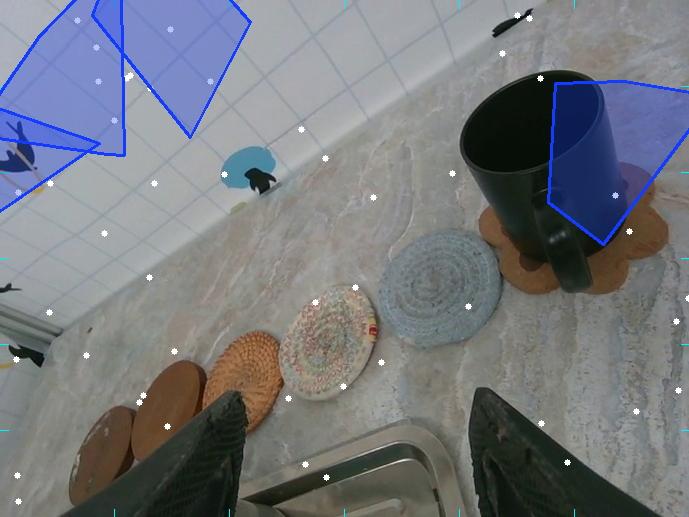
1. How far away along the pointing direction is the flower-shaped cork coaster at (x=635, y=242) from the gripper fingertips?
18cm
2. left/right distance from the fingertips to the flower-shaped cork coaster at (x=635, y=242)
18cm to the right
